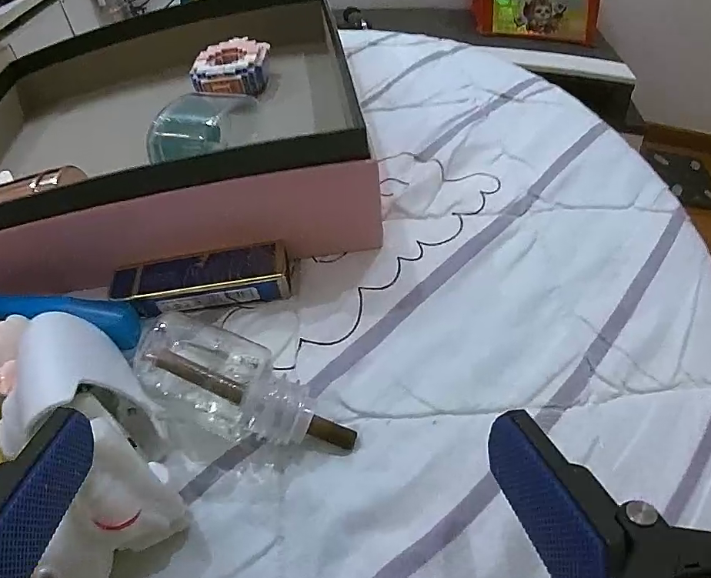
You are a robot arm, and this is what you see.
Input: Which is nearest the camera out of the point at (61, 88) and the point at (585, 415)?
Output: The point at (585, 415).
Input: Estimate the real-world distance between the point at (25, 108) and the point at (328, 559). Answer in cm.
Output: 41.7 centimeters.
Input: Depth to the point at (47, 198), please. Answer in cm.
Output: 16.0 centimeters.
Input: When you look at this picture and think about how far things are from the camera, which would you say is nearer, the point at (328, 559) or the point at (15, 267)?
Output: The point at (328, 559).
Input: Is the point at (648, 85) at less than 54 centimeters from the camera? True or false?
Output: False.
Input: How far into the scene is the point at (25, 108), counting from the camera? Answer in cm.
Output: 32.1 centimeters.
